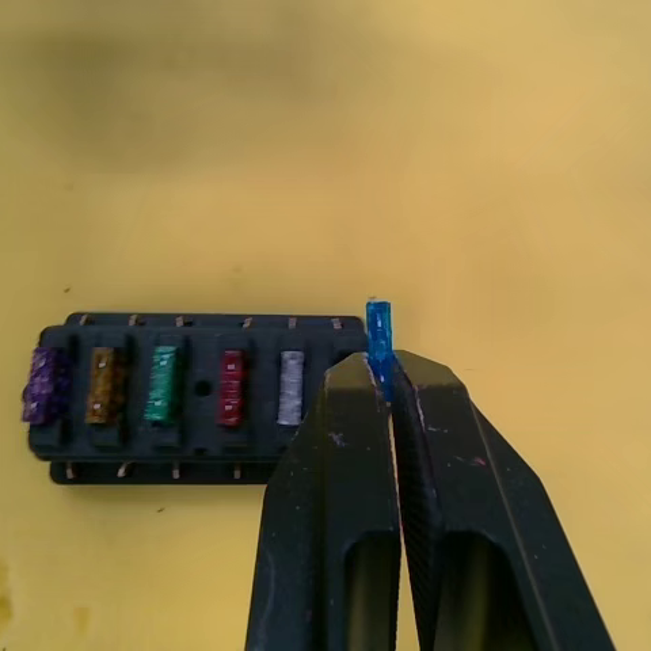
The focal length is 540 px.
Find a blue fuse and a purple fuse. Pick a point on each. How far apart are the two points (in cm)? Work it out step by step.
Blue fuse: pixel (380, 356), depth: about 9.8 cm
Purple fuse: pixel (45, 393), depth: about 14.0 cm
Offset across the image: about 8.6 cm
Depth offset = 14.0 - 9.8 = 4.2 cm
Total distance = sqrt(offset across the image^2 + depth offset^2) = sqrt(8.6^2 + 4.2^2) = 9.6 cm
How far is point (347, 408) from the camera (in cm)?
7.4
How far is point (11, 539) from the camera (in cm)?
15.9
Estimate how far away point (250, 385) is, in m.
0.150
